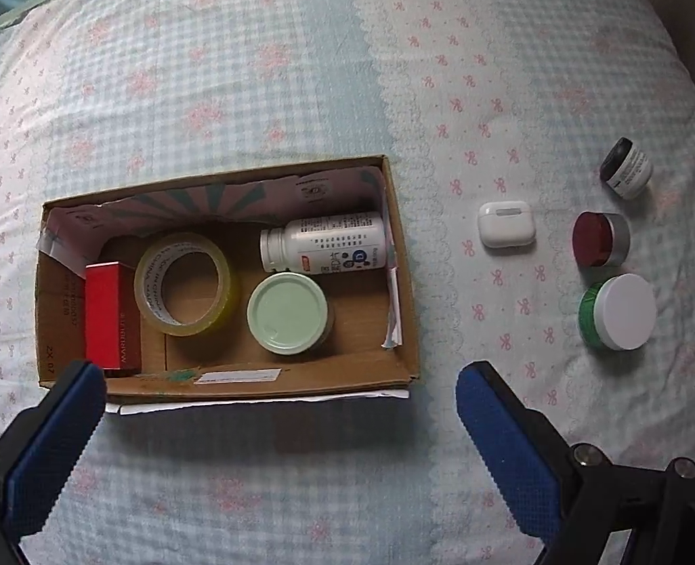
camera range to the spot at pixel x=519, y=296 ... 38 centimeters.
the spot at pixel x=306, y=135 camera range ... 41 centimeters.
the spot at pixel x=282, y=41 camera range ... 43 centimeters.
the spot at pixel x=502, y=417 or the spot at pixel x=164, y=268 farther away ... The spot at pixel x=164, y=268.
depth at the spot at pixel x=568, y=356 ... 37 centimeters.
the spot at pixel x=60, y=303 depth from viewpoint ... 32 centimeters.
